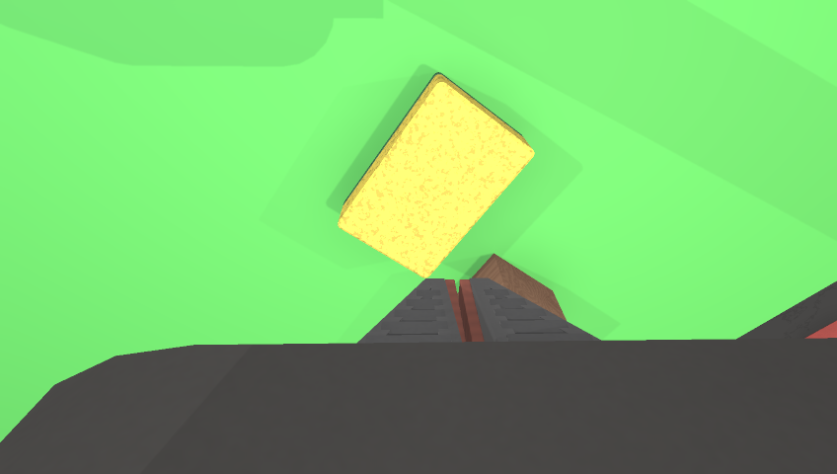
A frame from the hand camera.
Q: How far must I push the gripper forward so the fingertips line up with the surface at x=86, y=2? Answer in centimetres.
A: Roughly 20.9 centimetres.
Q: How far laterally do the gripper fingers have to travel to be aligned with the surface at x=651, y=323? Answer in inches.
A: Just about 7.2 inches right.
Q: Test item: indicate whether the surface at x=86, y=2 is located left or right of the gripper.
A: From what I can see, left.
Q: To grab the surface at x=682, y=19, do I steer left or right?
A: The surface at x=682, y=19? right.
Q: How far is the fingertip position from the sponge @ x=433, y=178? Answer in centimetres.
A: The sponge @ x=433, y=178 is 18.3 centimetres away.
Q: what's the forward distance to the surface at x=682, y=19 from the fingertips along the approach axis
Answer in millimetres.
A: The surface at x=682, y=19 is 207 millimetres ahead.
